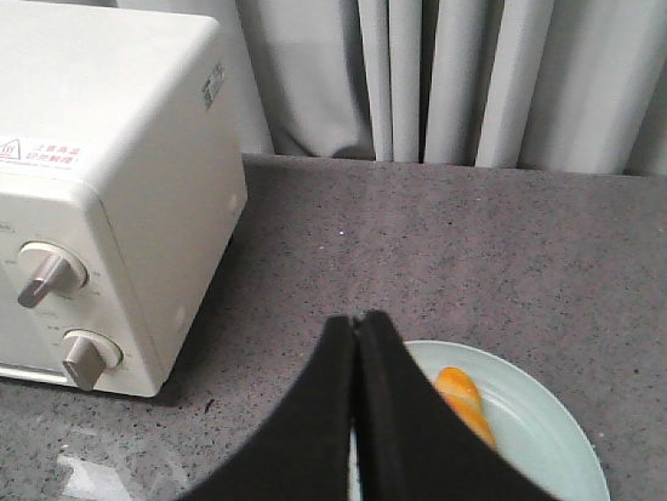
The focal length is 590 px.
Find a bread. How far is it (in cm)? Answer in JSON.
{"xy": [465, 402], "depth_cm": 39.5}
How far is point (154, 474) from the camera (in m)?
0.39
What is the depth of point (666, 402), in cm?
43.0
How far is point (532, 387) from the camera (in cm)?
40.8
